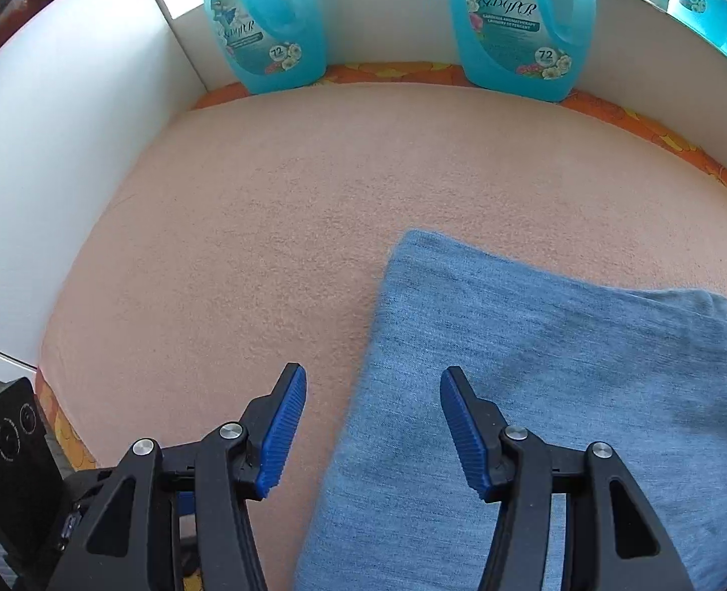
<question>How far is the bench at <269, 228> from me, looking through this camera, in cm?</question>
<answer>26.2 centimetres.</answer>
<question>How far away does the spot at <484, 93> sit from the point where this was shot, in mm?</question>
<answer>299 millimetres.</answer>
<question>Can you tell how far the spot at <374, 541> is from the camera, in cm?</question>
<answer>13.0 centimetres.</answer>
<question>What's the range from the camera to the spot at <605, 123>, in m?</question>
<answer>0.253 metres.</answer>
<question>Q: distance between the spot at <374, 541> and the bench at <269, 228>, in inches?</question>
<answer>9.9 inches.</answer>
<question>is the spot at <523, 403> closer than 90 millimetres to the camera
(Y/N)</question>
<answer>N.</answer>
